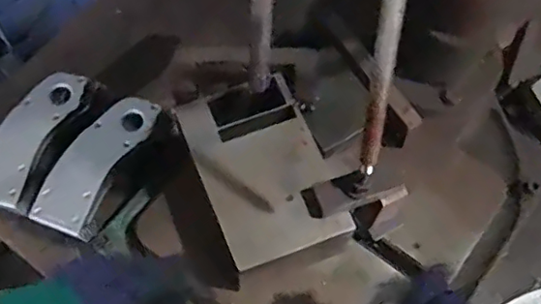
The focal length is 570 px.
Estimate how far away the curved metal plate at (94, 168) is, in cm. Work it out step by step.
Opposite edges: (131, 97), (57, 231)
Actual span ~ 17.0 cm
Apparent span = sqrt((131 - 57)**2 + (231 - 97)**2) = 153 px
Depth = focal length * actual span / apparent span = 570 * 17.0 / 153 = 63.3 cm
